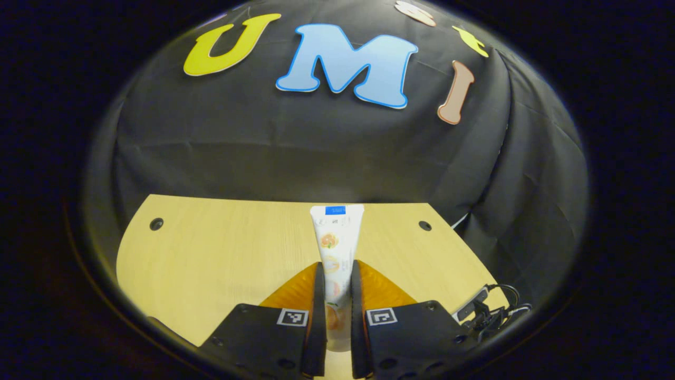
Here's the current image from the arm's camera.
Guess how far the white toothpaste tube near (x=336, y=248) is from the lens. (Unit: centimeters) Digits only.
11.6
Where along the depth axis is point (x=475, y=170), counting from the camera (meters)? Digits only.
0.662
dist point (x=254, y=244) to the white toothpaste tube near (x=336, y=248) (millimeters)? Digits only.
321
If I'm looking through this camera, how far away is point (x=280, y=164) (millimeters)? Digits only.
499
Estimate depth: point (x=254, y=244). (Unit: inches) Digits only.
13.8
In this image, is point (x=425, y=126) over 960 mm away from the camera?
nope
